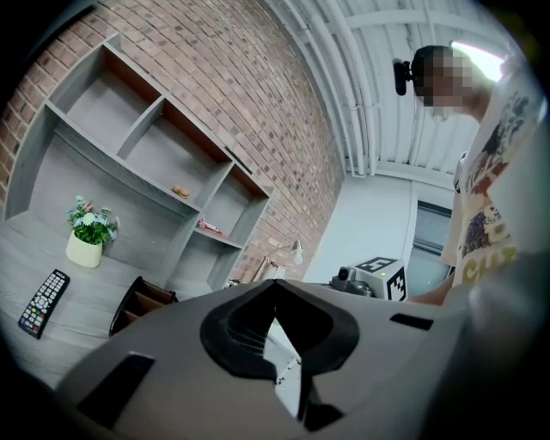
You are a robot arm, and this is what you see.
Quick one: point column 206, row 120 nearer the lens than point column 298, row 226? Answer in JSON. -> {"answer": true}
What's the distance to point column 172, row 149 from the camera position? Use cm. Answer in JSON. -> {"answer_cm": 37.0}
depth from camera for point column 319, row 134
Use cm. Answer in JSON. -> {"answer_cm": 108.1}
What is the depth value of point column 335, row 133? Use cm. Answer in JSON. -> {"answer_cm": 136.0}
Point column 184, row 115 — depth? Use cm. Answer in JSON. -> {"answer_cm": 27.2}
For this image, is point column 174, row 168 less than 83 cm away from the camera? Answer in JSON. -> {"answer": true}
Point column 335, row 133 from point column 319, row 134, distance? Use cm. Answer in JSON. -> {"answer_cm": 50.3}
